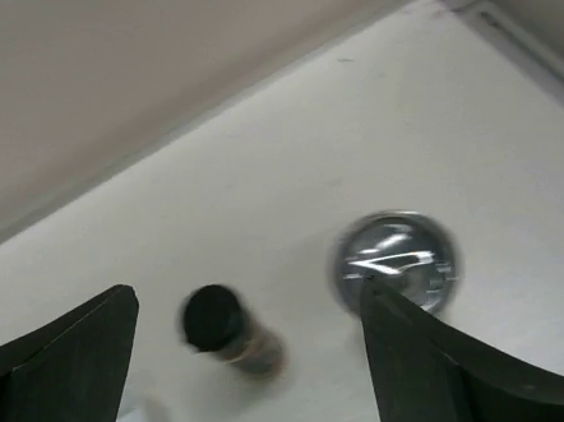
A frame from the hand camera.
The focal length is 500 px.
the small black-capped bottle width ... 33 mm
